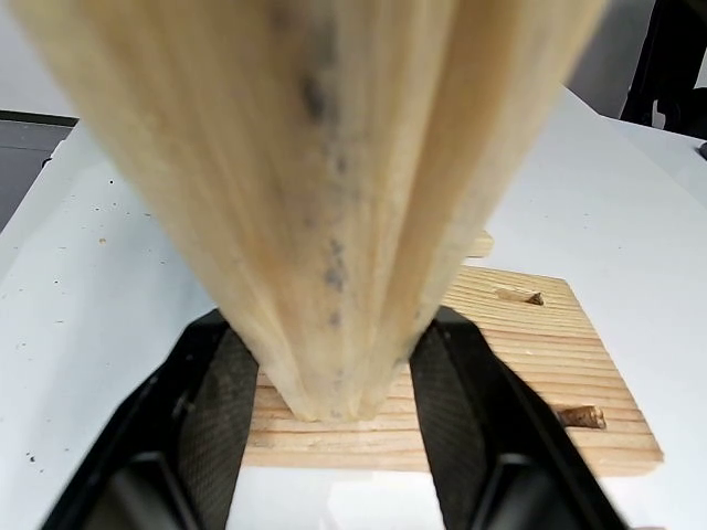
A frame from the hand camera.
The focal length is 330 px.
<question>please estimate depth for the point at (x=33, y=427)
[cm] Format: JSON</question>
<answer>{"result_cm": 14.8}</answer>
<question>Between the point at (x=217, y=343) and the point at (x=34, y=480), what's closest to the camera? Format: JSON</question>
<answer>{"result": "point at (x=217, y=343)"}</answer>
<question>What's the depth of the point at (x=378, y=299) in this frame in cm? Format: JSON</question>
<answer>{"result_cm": 6.4}</answer>
